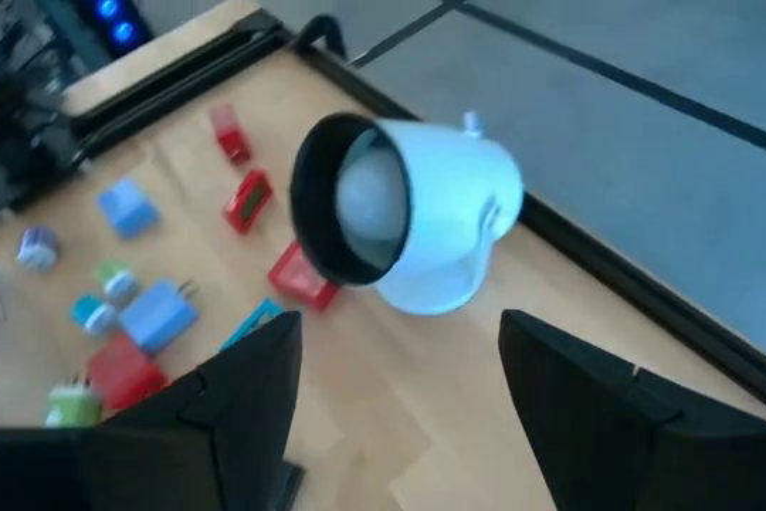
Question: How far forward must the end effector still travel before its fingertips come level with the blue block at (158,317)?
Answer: around 0.273 m

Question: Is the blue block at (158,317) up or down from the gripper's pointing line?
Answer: down

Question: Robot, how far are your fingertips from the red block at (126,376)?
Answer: around 0.360 m

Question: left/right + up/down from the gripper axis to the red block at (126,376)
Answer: left: 0.211 m / down: 0.178 m

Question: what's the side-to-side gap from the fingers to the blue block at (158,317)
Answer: left: 0.196 m

